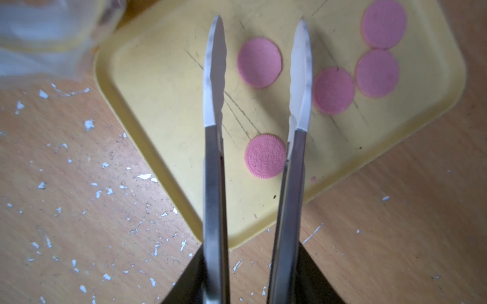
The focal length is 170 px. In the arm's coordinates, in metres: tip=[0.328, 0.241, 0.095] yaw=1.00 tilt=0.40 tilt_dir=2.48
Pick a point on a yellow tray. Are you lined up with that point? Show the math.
Yellow tray: at (149, 59)
Going straight down, the gripper lands at: (244, 197)
Offset right in the image ≈ -0.092 m
Offset up in the image ≈ 0.126 m
Image right, in the arm's axes = (cos(yaw), sin(yaw)) = (cos(1.00), sin(1.00)) = (0.540, 0.841)
Image up, in the arm's axes = (-sin(yaw), cos(yaw)) = (-0.841, 0.540)
Move = offset right * image right + offset up * image up = -0.092 * (0.540, 0.841) + 0.126 * (-0.841, 0.540) = (-0.156, -0.009) m
Goal = tip + move = (0.328, 0.241) + (-0.156, -0.009) = (0.172, 0.232) m
Length of the move = sqrt((-0.156)^2 + (-0.009)^2) = 0.156 m
Lined up (within 0.02 m)? 0.156 >= 0.02, so no
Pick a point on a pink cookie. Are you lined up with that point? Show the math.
Pink cookie: at (259, 60)
Going straight down, the gripper lands at: (244, 197)
Offset right in the image ≈ 0.013 m
Offset up in the image ≈ 0.127 m
Image right, in the arm's axes = (cos(yaw), sin(yaw)) = (cos(1.00), sin(1.00)) = (0.540, 0.841)
Image up, in the arm's axes = (-sin(yaw), cos(yaw)) = (-0.841, 0.540)
Move = offset right * image right + offset up * image up = 0.013 * (0.540, 0.841) + 0.127 * (-0.841, 0.540) = (-0.100, 0.080) m
Goal = tip + move = (0.328, 0.241) + (-0.100, 0.080) = (0.228, 0.321) m
Length of the move = sqrt((-0.100)^2 + 0.080^2) = 0.128 m
Lined up (within 0.02 m)? 0.128 >= 0.02, so no
